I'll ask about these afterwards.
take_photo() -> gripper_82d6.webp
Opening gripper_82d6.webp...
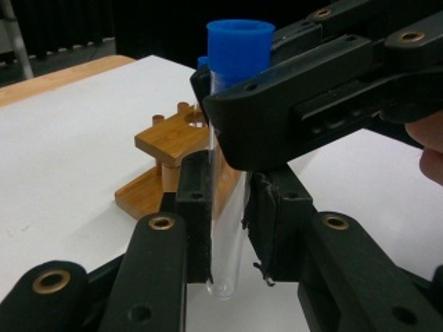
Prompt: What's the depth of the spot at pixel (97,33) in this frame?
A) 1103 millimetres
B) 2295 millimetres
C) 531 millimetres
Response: B

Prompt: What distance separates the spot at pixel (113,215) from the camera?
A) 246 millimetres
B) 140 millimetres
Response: A

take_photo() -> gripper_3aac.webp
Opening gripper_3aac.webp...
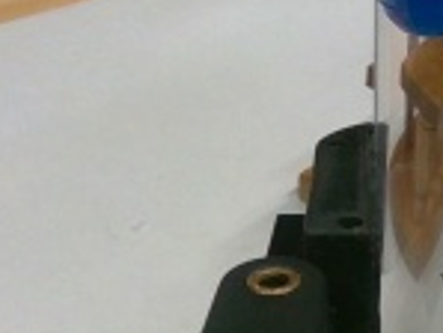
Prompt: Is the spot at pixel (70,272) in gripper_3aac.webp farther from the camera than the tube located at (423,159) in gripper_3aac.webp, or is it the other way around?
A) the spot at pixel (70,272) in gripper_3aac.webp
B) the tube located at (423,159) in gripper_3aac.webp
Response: A

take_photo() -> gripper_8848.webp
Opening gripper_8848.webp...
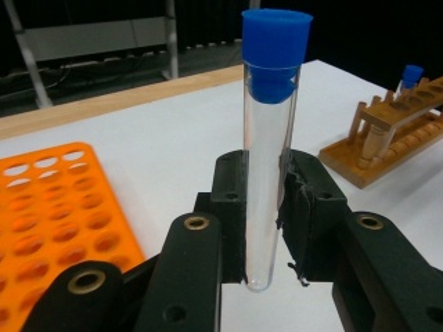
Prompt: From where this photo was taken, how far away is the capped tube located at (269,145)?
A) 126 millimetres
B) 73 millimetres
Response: B

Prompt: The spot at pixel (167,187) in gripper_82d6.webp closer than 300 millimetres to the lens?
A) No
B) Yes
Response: B

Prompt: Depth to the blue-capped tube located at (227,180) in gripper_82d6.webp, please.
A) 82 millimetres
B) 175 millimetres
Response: A

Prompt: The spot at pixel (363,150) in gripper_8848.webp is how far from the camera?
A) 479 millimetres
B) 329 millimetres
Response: B

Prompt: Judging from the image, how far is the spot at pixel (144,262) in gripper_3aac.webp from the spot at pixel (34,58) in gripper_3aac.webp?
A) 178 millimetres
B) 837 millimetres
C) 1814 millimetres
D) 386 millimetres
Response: A

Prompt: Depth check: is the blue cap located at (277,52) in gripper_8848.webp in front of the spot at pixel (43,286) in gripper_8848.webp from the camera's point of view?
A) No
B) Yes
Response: B

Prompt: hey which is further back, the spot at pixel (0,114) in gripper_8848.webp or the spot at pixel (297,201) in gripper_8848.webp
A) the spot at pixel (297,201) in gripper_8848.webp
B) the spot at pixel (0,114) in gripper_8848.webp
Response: B

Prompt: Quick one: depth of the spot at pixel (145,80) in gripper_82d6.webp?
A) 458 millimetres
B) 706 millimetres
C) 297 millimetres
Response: A

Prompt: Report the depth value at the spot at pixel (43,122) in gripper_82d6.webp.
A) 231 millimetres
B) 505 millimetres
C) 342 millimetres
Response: C

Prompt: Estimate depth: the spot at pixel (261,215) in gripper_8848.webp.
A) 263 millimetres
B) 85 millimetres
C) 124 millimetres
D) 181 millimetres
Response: B

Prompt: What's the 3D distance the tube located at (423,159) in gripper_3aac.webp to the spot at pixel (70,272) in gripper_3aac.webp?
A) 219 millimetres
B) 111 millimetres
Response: A

